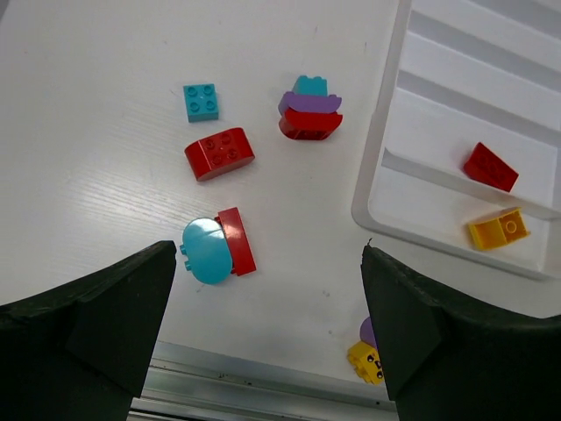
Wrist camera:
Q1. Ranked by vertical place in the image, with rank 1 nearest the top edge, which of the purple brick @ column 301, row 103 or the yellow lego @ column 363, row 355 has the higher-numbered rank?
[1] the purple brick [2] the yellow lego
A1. [2] the yellow lego

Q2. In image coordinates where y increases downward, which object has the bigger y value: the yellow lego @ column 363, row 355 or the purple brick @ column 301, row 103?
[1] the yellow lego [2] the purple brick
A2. [1] the yellow lego

